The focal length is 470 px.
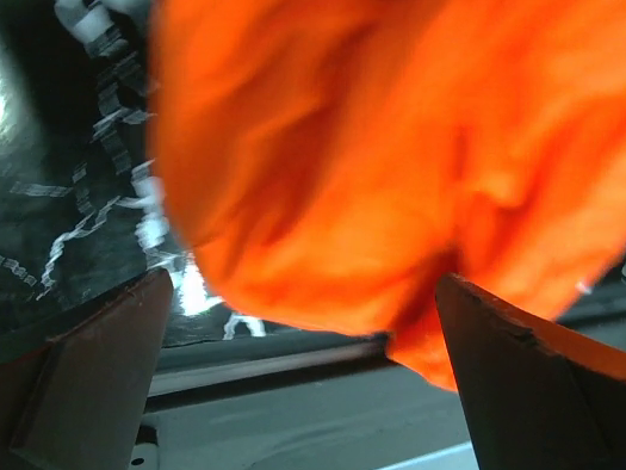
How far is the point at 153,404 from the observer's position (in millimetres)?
224

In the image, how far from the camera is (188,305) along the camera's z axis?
0.643 feet

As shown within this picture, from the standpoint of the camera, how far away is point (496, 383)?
0.105 meters

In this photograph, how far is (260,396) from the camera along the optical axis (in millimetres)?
250

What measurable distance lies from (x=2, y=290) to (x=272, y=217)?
9.8 centimetres

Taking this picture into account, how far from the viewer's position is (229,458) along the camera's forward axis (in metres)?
0.273

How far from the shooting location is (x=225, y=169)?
15.5 centimetres

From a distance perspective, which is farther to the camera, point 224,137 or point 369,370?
point 369,370

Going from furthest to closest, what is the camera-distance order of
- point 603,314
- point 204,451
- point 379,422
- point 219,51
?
1. point 603,314
2. point 379,422
3. point 204,451
4. point 219,51

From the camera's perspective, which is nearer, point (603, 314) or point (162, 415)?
point (162, 415)

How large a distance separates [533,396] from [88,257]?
14.6 cm

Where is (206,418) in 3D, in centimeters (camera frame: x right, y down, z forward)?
(-5.6, 9.6, 24.4)

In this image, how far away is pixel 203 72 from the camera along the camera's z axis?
0.136 meters

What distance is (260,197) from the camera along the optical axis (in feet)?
0.533

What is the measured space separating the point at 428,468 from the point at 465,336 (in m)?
0.324

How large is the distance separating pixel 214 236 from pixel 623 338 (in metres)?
0.378

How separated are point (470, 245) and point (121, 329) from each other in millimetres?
152

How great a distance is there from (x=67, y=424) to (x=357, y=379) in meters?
0.207

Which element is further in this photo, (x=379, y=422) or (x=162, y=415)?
(x=379, y=422)

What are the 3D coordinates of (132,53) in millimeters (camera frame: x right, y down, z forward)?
(-52, -52, 132)

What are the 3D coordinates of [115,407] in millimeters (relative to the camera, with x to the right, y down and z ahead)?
(-46, 40, 109)

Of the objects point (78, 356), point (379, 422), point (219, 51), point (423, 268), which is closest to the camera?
point (78, 356)

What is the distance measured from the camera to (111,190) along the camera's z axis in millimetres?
154
